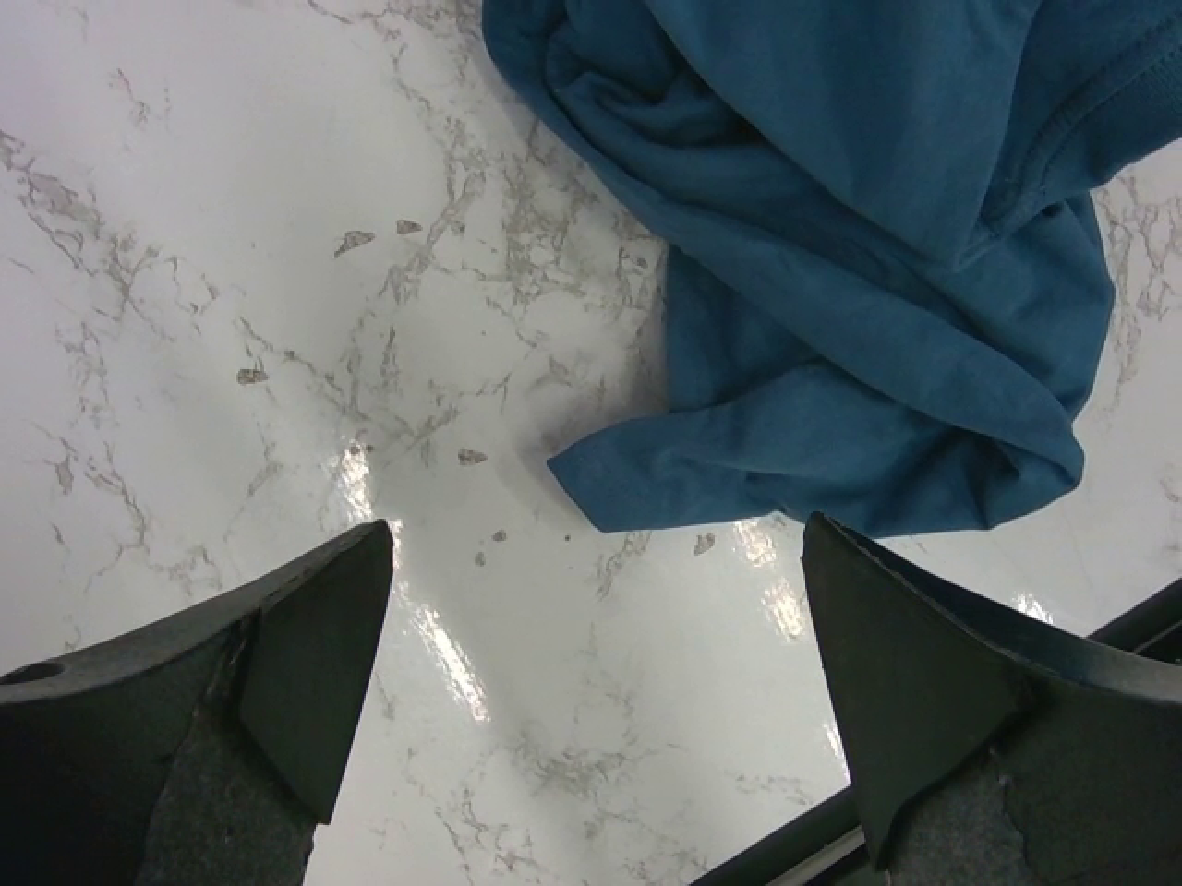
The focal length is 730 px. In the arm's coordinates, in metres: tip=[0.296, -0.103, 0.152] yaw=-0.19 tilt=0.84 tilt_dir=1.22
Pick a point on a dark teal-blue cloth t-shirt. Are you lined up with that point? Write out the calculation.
Dark teal-blue cloth t-shirt: pixel (863, 174)
Going straight down, the gripper lands at: (532, 473)
Offset right in the picture ≈ 0.088 m
Offset up in the picture ≈ 0.093 m
Picture right, in the arm's axes = (cos(yaw), sin(yaw)) = (cos(-0.19), sin(-0.19)) = (0.982, -0.189)
Picture up, in the arm's axes = (-sin(yaw), cos(yaw)) = (0.189, 0.982)
Move = offset right · picture right + offset up · picture up = 0.088 · (0.982, -0.189) + 0.093 · (0.189, 0.982) = (0.104, 0.075) m
New position = tip + move = (0.296, -0.103) + (0.104, 0.075) = (0.400, -0.028) m
Length of the move = √(0.104² + 0.075²) = 0.128 m
Lined up (within 0.02 m)? 0.128 ≥ 0.02, so no
